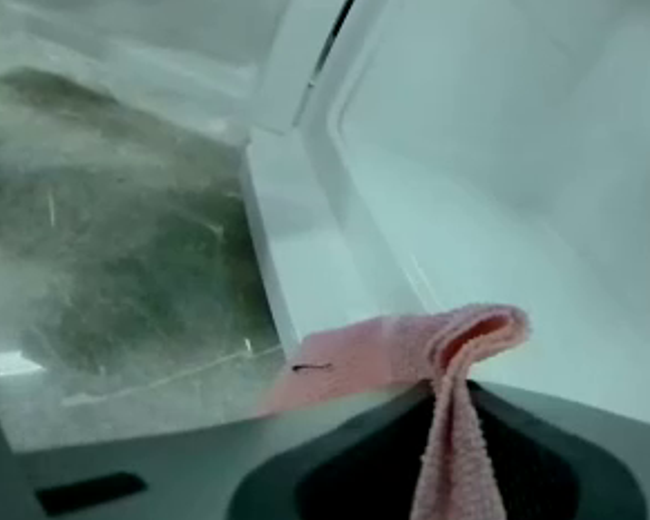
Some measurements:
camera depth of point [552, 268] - 20.1 cm
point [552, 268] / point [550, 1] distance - 19.5 cm
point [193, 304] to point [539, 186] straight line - 26.3 cm
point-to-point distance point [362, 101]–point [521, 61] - 12.1 cm
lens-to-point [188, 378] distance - 17.5 cm
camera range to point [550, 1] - 15.1 cm
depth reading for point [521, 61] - 18.7 cm
